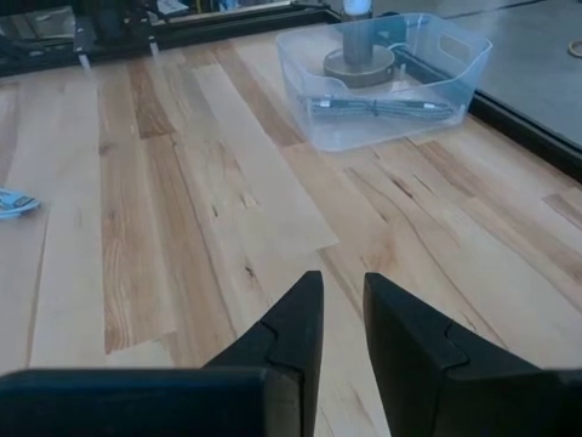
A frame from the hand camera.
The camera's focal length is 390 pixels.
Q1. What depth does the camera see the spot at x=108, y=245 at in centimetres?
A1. 31.4 centimeters

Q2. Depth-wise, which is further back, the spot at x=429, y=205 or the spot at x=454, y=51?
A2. The spot at x=454, y=51

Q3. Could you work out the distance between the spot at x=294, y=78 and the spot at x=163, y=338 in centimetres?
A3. 27.2 centimeters

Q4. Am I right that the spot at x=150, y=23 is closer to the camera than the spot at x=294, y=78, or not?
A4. No

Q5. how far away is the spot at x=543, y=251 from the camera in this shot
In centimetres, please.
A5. 27.7 centimeters

